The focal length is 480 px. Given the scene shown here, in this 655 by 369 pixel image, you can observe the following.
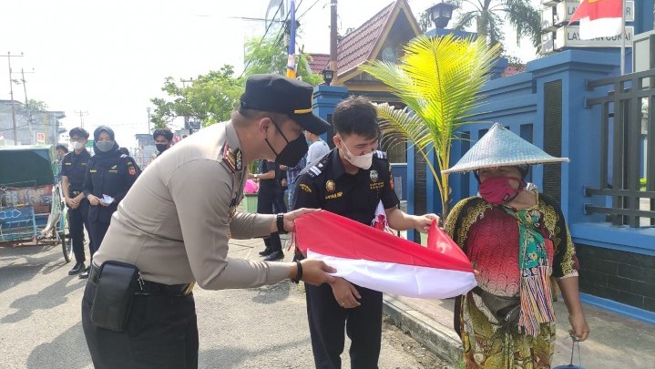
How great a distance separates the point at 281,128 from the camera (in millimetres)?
1925

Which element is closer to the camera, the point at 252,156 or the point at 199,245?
the point at 199,245

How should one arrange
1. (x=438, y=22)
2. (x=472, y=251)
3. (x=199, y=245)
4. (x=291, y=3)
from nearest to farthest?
1. (x=199, y=245)
2. (x=472, y=251)
3. (x=438, y=22)
4. (x=291, y=3)

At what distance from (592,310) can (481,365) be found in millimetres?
2387

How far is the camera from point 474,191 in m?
5.38

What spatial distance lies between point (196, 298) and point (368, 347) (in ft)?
11.2

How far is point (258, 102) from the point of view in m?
1.86

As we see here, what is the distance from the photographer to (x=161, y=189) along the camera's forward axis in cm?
175

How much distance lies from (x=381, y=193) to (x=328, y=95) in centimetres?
611

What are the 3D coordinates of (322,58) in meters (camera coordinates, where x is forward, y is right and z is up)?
(19.14, -0.18, 5.05)

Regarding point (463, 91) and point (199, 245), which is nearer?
point (199, 245)

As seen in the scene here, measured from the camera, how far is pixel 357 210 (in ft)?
9.04

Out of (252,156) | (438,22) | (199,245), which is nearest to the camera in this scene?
(199,245)

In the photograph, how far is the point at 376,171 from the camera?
2773 millimetres

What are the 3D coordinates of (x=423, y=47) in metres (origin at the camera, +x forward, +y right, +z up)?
(4.77, 0.96, 1.37)

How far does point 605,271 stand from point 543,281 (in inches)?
92.2

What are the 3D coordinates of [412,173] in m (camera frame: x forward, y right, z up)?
(6.50, 1.16, 0.15)

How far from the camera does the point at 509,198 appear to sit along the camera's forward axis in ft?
7.34

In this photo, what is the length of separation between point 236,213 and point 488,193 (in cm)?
124

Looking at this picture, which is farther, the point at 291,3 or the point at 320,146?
the point at 291,3

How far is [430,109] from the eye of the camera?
16.2ft

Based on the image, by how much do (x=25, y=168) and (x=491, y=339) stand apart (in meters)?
8.75

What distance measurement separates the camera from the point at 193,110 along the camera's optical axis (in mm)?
27422
